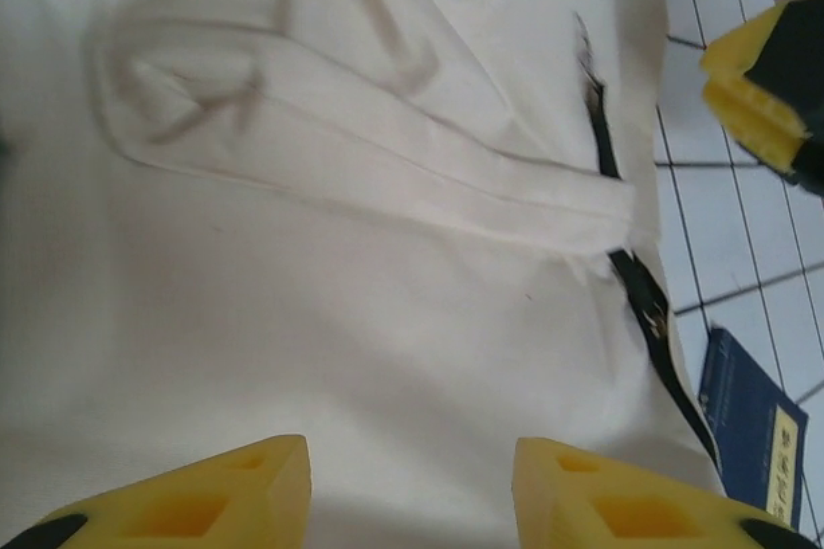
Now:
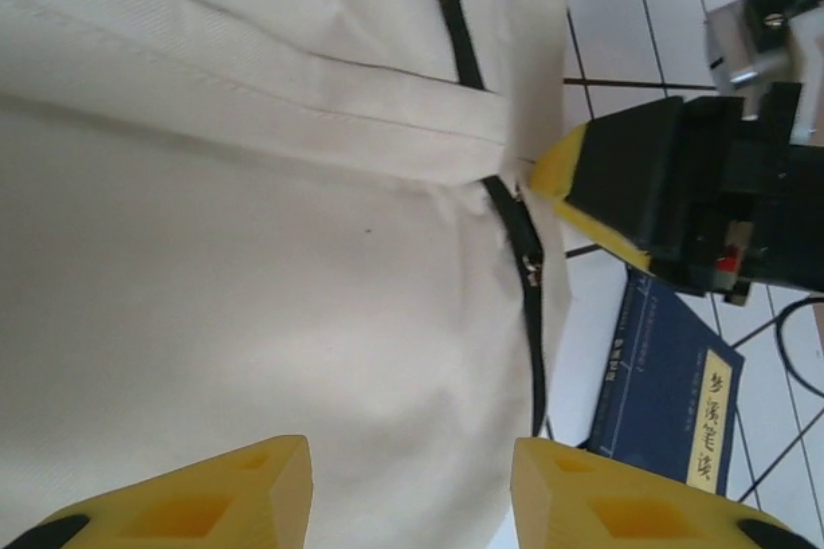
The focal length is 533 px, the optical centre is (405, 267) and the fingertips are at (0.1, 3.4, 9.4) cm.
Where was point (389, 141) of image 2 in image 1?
[549, 222]
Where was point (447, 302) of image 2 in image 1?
[595, 353]
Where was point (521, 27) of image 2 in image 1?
[625, 120]
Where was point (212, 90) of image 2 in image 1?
[427, 182]
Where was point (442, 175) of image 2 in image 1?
[583, 247]
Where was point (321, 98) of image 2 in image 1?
[504, 188]
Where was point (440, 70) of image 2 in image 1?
[586, 162]
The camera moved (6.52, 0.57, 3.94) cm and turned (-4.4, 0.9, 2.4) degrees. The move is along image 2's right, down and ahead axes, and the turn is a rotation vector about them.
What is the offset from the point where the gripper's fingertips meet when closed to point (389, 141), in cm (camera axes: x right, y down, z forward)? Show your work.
Same point in image 1: (549, 222)
Lens distortion: small
Corrected for the turn = (549, 222) rotated by (4.4, -0.9, -2.4) degrees = (539, 175)
Disparity in x = 539 − 389 = 150 px
Pixels from centre = 539 − 405 = 134 px
Depth = (focal length × move right − pixels from centre × move ahead) ÷ disparity = (533 × 6.52 − 134 × 3.94) ÷ 150 = (3475.16 − 527.96) ÷ 150 = 2947.2 ÷ 150 = 19.6 cm
Right of the camera = (x − centre x) × depth ÷ focal length = (389 − 405) × 19.6 ÷ 533 = -0.6 cm
Down from the camera = (y − centre y) × depth ÷ focal length = (141 − 267) × 19.6 ÷ 533 = -4.6 cm
From the fingertips = (right, down, depth) − fingertips = (-0.6, -4.6, 19.6) − (0.1, 3.4, 9.4) = (-0.7, -8.0, 10.2) cm
Between the fingers? no
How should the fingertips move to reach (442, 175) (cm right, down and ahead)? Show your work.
Same point in image 1: (583, 247)
Lens distortion: small
Corrected for the turn = (583, 247) rotated by (4.4, -0.9, -2.4) degrees = (573, 199)
Disparity in x = 573 − 442 = 131 px
Pixels from centre = 573 − 405 = 168 px
Depth = (focal length × move right − pixels from centre × move ahead) ÷ disparity = (533 × 6.52 − 168 × 3.94) ÷ 131 = (3475.16 − 661.92) ÷ 131 = 2813.24 ÷ 131 = 21.5 cm
Right of the camera = (x − centre x) × depth ÷ focal length = (442 − 405) × 21.5 ÷ 533 = 1.5 cm
Down from the camera = (y − centre y) × depth ÷ focal length = (175 − 267) × 21.5 ÷ 533 = -3.7 cm
From the fingertips = (right, down, depth) − fingertips = (1.5, -3.7, 21.5) − (0.1, 3.4, 9.4) = (1.4, -7.1, 12.1) cm
Between the fingers? no
